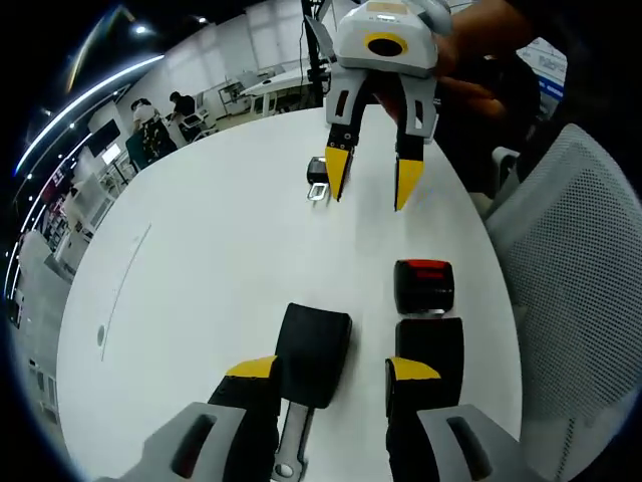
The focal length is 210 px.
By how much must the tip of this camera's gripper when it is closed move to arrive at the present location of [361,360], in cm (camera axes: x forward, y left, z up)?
(3.9, -2.2, -2.7)

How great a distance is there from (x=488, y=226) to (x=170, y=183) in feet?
2.153

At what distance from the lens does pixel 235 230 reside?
0.257 m

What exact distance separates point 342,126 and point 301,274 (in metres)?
0.144

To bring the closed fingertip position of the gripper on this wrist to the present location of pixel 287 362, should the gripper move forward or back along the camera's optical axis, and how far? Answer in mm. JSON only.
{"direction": "forward", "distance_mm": 20}

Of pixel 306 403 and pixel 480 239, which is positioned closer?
pixel 306 403

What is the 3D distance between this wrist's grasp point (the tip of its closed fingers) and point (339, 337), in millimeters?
24

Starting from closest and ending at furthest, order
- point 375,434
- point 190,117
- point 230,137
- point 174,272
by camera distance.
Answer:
1. point 375,434
2. point 174,272
3. point 230,137
4. point 190,117

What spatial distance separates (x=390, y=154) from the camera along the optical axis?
0.310 m

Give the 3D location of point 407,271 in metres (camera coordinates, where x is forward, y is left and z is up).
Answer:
(0.163, -0.063, -0.014)

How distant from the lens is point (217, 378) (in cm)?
15.5

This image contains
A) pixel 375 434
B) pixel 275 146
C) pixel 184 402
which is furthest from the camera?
pixel 275 146

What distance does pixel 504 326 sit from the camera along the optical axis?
142mm

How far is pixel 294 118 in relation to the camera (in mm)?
473

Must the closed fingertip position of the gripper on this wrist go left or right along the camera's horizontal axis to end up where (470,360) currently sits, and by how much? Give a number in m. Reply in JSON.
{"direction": "right", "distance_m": 0.117}

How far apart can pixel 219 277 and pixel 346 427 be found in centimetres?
20.0

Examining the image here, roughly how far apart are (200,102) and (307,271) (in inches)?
120.64

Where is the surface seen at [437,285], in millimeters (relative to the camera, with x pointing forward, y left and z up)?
(151, -85, -25)

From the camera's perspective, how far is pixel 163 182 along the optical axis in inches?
16.76

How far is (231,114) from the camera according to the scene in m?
2.384

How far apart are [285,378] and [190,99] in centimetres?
316.6

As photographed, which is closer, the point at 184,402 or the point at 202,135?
the point at 184,402

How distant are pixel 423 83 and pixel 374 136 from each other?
24.3 cm

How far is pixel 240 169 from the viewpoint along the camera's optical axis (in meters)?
0.352

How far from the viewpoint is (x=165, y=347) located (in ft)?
0.571

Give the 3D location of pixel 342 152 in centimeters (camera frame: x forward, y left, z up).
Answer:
(16.5, -1.1, 8.6)

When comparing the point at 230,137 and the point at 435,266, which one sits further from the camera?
the point at 230,137
